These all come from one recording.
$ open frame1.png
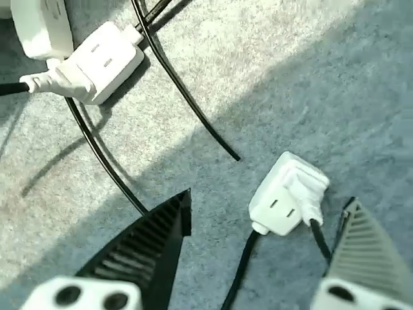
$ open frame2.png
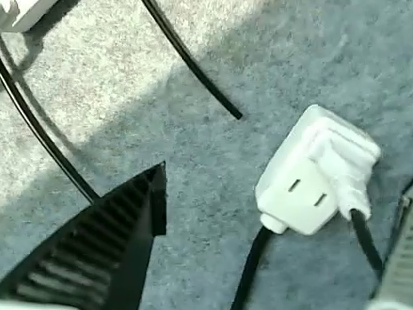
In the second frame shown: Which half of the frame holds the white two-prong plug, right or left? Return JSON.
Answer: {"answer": "right"}
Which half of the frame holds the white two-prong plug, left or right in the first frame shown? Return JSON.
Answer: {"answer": "right"}
